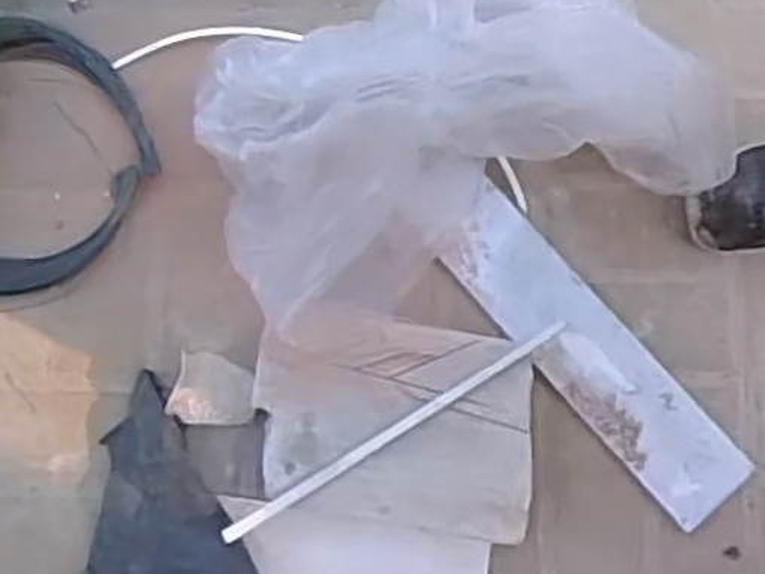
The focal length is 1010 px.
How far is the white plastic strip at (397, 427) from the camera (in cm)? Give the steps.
Endpoints: (224, 539), (565, 323)
True size ~ 40.5 cm
Apparent size = sqrt((565 - 224)**2 + (539 - 323)**2) = 404 px
Distance = focal length * true size / apparent size = 1010 * 40.5 / 404 = 101.2 cm
